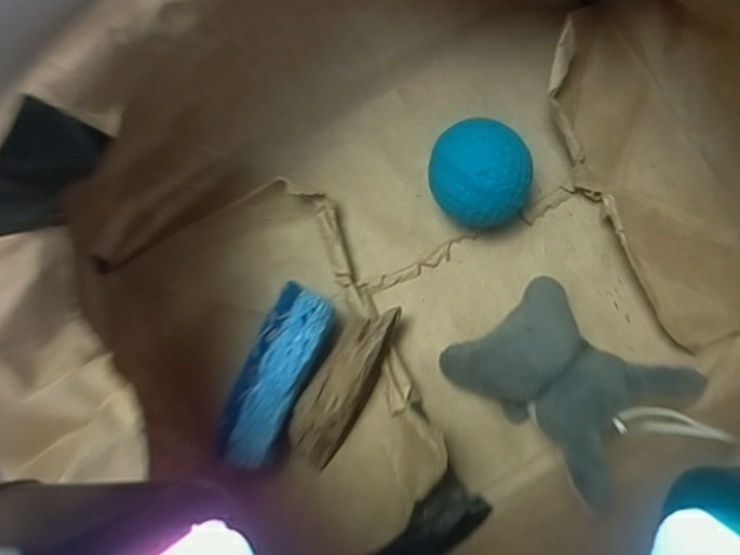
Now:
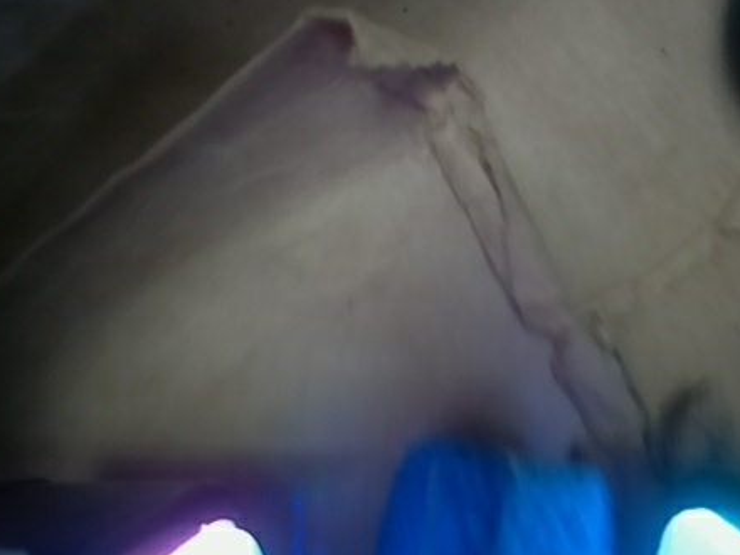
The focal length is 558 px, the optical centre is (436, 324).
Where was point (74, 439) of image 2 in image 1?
[180, 293]
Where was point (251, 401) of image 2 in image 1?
[242, 291]
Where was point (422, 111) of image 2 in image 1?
[314, 207]
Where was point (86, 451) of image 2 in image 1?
[183, 298]
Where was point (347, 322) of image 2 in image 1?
[280, 271]
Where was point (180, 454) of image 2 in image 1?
[214, 305]
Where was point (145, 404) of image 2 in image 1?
[207, 286]
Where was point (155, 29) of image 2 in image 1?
[239, 162]
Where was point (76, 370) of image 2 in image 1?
[187, 270]
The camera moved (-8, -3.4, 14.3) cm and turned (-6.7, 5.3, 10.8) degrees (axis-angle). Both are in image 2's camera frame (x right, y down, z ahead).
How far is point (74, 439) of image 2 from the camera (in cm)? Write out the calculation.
In image 1: (180, 293)
Lens distortion: too large to triangulate
Depth ≈ 8.0 cm
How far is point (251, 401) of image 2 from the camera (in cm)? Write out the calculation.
In image 1: (242, 291)
Lens distortion: small
With the camera's turn undone = (242, 291) rotated by (6.7, -5.3, -10.8) degrees = (171, 267)
Disparity in y = 267 - 401 = -134 px
Pixels from centre = 267 - 324 = -57 px
Depth = (focal length × move down - pixels from centre × move ahead) / disparity = (558 × (-3.4) - (-57) × 14.3) / (-134) = (-1897.2 - (-815.1)) / (-134) = -1082.1 / (-134) = 8.1 cm
